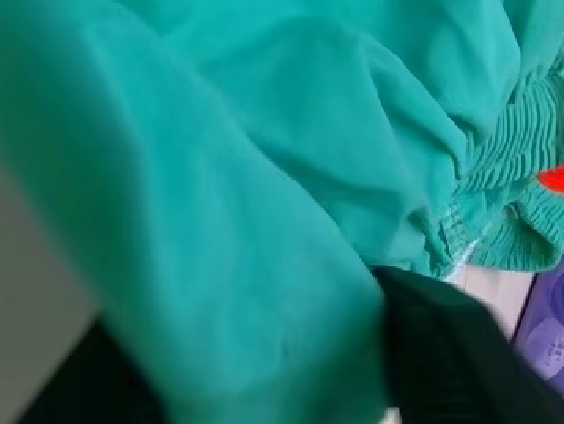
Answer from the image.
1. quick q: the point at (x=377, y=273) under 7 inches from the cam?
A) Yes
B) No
A) Yes
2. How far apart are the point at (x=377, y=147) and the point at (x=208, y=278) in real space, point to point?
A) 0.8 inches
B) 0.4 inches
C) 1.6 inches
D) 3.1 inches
C) 1.6 inches
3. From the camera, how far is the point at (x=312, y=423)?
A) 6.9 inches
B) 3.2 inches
B) 3.2 inches
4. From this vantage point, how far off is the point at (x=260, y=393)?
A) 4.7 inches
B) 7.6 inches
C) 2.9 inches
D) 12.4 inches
C) 2.9 inches
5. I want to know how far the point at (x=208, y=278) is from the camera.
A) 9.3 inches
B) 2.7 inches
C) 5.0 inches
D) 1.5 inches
B) 2.7 inches
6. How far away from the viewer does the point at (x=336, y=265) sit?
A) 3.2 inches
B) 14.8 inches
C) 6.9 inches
A) 3.2 inches
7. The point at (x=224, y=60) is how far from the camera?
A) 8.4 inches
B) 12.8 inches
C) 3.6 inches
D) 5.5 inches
C) 3.6 inches
